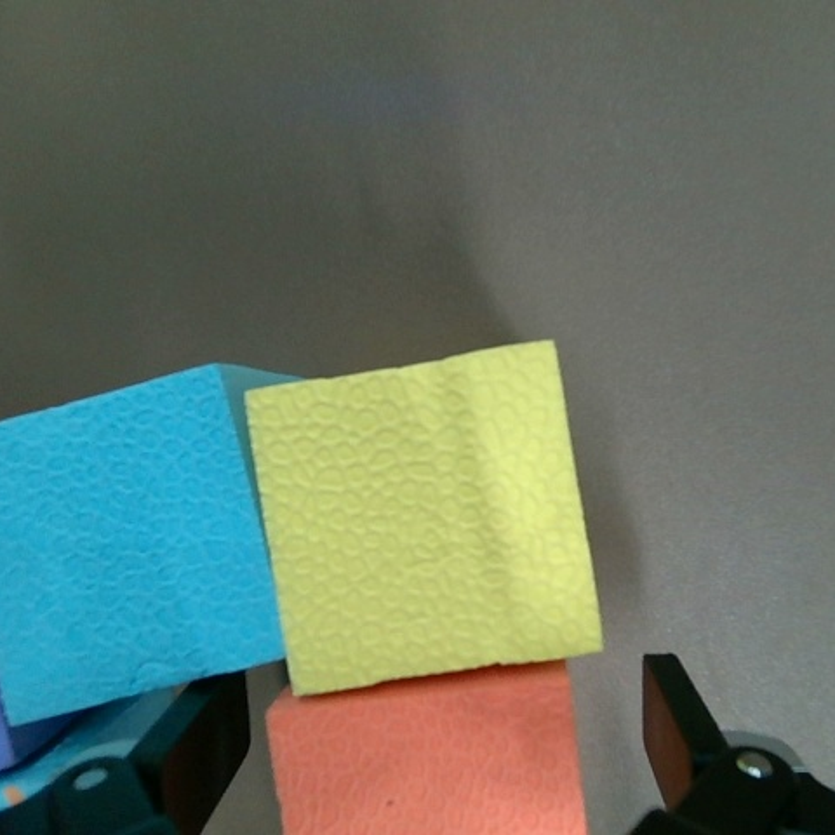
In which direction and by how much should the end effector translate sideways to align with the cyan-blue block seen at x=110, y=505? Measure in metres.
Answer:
Left by 0.061 m.
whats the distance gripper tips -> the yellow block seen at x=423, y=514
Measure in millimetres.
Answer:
Roughly 57 mm.
